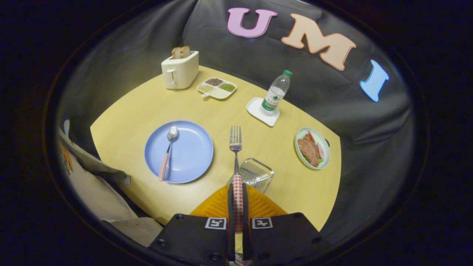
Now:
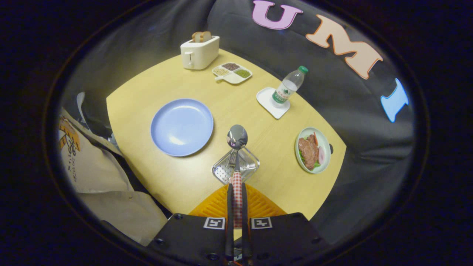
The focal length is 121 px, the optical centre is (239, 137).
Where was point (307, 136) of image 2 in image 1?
[303, 136]
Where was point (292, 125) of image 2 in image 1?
[287, 129]
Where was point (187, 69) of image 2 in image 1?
[170, 89]
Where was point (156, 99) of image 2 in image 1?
[145, 124]
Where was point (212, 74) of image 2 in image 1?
[197, 92]
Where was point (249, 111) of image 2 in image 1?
[243, 123]
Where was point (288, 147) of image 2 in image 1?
[288, 150]
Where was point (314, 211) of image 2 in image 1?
[331, 203]
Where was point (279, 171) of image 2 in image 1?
[289, 176]
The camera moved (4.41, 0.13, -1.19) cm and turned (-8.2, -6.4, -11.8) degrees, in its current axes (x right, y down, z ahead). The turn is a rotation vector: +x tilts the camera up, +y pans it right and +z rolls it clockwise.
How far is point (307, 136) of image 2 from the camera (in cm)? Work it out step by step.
Same point in image 1: (303, 136)
Lens distortion: too large to triangulate
Depth by eye ≈ 42.8 cm
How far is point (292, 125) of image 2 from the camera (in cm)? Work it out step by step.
Same point in image 1: (287, 129)
Lens distortion: too large to triangulate
Depth by eye ≈ 44.8 cm
